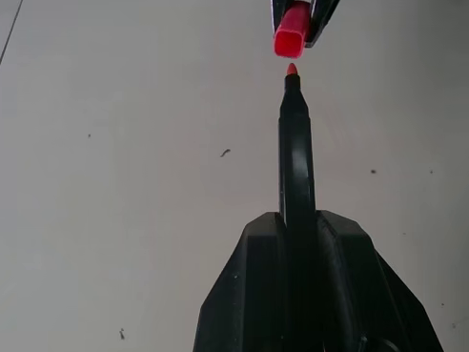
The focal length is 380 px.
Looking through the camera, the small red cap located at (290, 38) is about 5 inches away.
